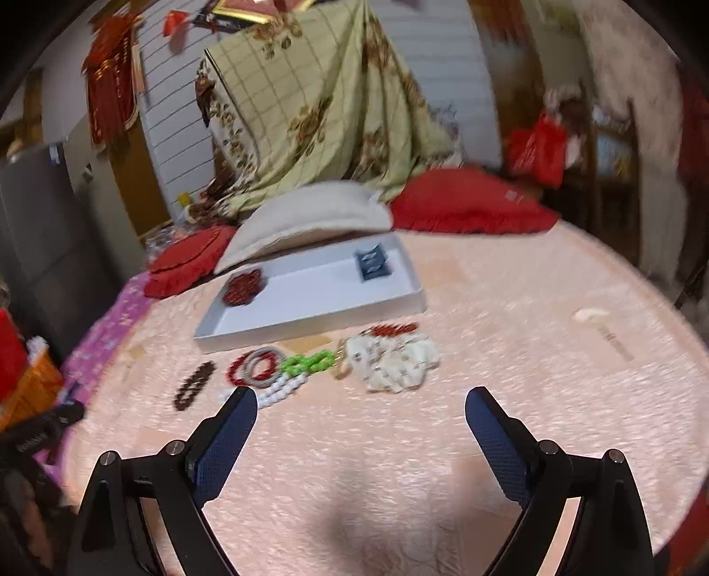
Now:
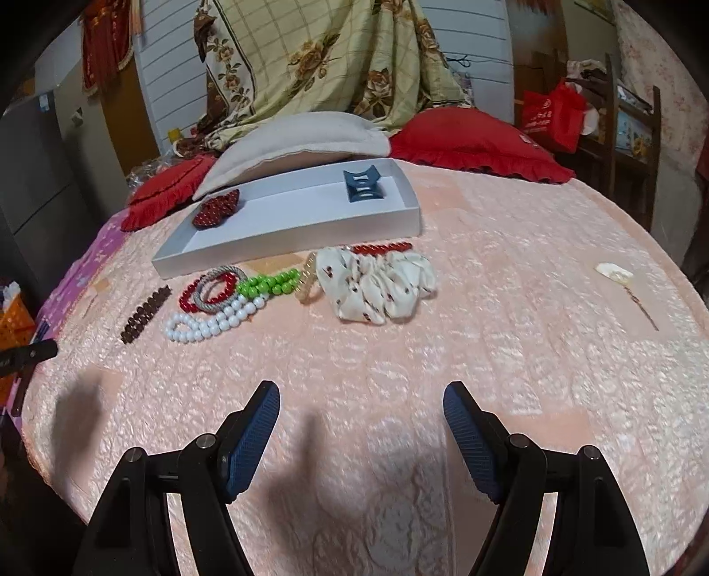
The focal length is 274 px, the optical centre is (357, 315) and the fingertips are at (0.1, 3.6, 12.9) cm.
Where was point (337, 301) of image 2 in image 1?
[365, 378]
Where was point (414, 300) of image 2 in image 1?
[422, 373]
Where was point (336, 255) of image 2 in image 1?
[362, 343]
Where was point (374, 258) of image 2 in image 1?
[390, 339]
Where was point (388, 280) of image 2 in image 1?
[402, 360]
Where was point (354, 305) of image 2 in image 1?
[379, 380]
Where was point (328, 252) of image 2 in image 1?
[355, 341]
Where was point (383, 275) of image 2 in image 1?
[398, 356]
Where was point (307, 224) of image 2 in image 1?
[330, 312]
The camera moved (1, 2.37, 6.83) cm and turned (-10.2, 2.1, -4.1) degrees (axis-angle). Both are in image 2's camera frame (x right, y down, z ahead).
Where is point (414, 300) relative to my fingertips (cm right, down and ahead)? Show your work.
In image 1: (422, 373)
Lens distortion: too large to triangulate
Estimated depth ≈ 18.7 cm
Right of the camera = (x - centre x) * depth / focal length = (414 - 357) * 18.7 / 274 = 3.9 cm
Down from the camera = (y - centre y) * depth / focal length = (300 - 315) * 18.7 / 274 = -1.0 cm
Offset = (right, down, depth) - fingertips = (3.9, -1.0, 18.7) - (0.1, 3.6, 12.9) = (3.8, -4.6, 5.8) cm
Would closing now pinch that exact spot? no
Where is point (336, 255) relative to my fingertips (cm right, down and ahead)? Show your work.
In image 1: (362, 343)
Lens distortion: small
Without the rotation = (362, 343) rotated by (10.2, -2.1, 4.1) degrees = (352, 294)
Shift in y = 294 - 255 = 39 px
Pixels from centre = 294 - 315 = -21 px
Depth = (focal length * move down - pixels from centre * move ahead) / shift = (274 * 2.37 - (-21) * 6.83) / 39 = (649.38 - (-143.43)) / 39 = 792.81 / 39 = 20.3 cm
Right of the camera = (x - centre x) * depth / focal length = (336 - 357) * 20.3 / 274 = -1.6 cm
Down from the camera = (y - centre y) * depth / focal length = (255 - 315) * 20.3 / 274 = -4.4 cm
Offset = (right, down, depth) - fingertips = (-1.6, -4.4, 20.3) - (0.1, 3.6, 12.9) = (-1.7, -8.0, 7.4) cm
Would closing now pinch that exact spot? no
